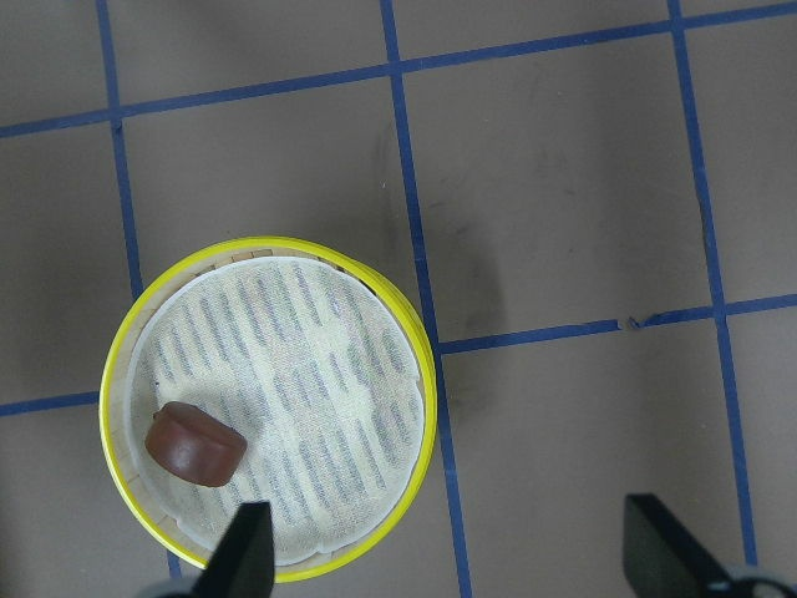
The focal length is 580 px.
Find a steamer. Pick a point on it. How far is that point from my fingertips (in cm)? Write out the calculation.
Where the fingertips would meet: pixel (444, 511), depth ≈ 16.0 cm
Steamer: pixel (313, 361), depth ≈ 40.1 cm
Forward = object depth - fingertip depth = 40.1 - 16.0 = 24.1 cm
Right of the fingertips ≈ -7.5 cm
Down from the fingertips ≈ -1.4 cm
Total distance = sqrt(forward^2 + right^2 + down^2) = sqrt(24.1^2 + (-7.5)^2 + (-1.4)^2) = 25.3 cm
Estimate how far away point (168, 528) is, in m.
0.378
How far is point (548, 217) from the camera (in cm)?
47.9
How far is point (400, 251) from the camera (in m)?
0.484
